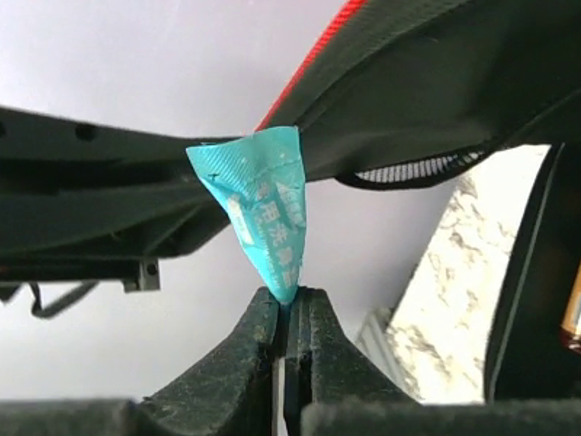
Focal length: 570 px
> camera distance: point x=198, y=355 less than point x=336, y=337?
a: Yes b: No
b
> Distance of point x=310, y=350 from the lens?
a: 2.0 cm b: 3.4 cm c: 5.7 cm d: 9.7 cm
d
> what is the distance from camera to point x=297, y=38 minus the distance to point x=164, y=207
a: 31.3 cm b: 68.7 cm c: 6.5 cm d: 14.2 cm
a
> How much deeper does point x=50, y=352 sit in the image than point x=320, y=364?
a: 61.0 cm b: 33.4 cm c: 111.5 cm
a
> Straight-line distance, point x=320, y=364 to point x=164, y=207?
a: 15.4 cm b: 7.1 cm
a
